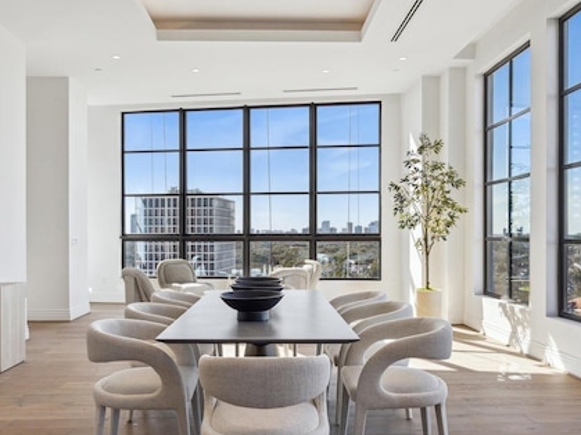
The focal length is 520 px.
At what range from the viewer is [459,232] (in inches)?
288

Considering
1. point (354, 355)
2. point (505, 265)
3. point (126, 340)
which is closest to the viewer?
point (126, 340)

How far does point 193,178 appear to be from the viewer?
9467 millimetres

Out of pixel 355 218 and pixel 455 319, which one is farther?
pixel 355 218

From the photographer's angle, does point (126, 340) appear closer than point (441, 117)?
Yes

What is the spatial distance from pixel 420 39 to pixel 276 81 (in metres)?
2.42

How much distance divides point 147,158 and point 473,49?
5.77 m

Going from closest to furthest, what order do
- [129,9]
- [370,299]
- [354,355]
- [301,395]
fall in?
[301,395] < [354,355] < [370,299] < [129,9]

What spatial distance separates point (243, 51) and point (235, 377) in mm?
5232

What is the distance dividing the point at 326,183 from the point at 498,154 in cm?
327

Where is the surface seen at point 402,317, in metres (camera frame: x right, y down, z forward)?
(0.76, 0.68, 3.57)

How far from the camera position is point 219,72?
24.3ft

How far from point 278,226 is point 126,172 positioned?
9.82 ft

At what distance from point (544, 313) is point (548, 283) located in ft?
1.01

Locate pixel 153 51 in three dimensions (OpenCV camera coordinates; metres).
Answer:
(-1.70, -2.05, 6.49)

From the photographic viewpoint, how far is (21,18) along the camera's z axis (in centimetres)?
545

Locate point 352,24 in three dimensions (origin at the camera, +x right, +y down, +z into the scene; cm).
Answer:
(74, -231, 635)

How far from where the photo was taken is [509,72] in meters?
6.32

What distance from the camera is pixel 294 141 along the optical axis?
9299mm

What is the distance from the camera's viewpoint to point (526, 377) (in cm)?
472

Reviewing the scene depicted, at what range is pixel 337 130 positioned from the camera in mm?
9228

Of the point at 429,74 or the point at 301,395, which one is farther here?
the point at 429,74

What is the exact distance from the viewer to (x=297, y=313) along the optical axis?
3379 mm
